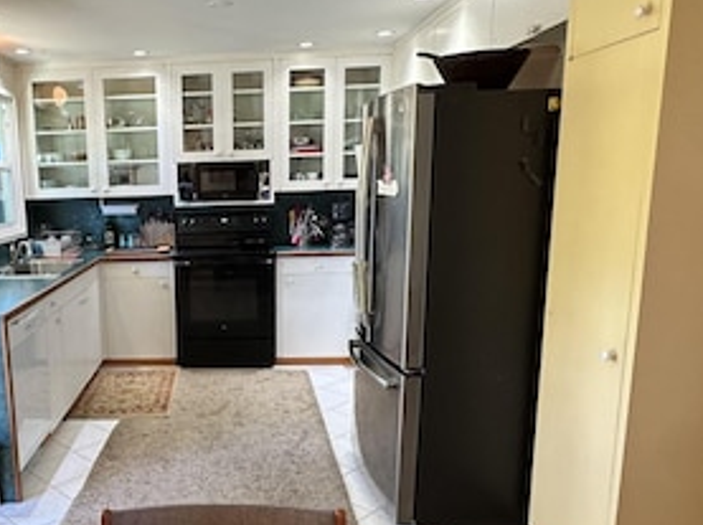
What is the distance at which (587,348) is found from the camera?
7.68 feet

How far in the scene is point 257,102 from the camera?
5.05m

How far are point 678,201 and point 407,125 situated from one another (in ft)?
2.96

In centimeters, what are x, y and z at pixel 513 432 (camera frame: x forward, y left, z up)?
(277, -58, -67)

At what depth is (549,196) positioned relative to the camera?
2.64 metres

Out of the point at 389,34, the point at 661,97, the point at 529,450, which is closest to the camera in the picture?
the point at 661,97

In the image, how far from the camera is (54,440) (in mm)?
3314

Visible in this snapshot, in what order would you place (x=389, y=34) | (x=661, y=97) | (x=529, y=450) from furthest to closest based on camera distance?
(x=389, y=34), (x=529, y=450), (x=661, y=97)

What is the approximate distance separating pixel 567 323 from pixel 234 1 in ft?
7.41

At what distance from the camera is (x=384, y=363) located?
282 centimetres

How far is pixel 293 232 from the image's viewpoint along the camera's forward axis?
5238mm

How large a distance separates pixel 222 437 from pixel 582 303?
1999mm

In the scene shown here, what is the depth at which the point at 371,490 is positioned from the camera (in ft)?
10.1

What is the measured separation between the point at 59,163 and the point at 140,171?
64cm

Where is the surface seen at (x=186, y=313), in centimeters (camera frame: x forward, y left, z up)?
(465, 123, -37)

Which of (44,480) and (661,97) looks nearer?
(661,97)

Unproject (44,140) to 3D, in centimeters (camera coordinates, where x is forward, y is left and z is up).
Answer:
(477, 240, 97)

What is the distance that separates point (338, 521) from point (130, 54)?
4.20 m

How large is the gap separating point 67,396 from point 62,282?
684mm

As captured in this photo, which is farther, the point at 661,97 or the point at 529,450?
the point at 529,450

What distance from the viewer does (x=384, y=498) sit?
2940mm

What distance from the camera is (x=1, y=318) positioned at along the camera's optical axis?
2.50m

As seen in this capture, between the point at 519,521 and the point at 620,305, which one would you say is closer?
the point at 620,305
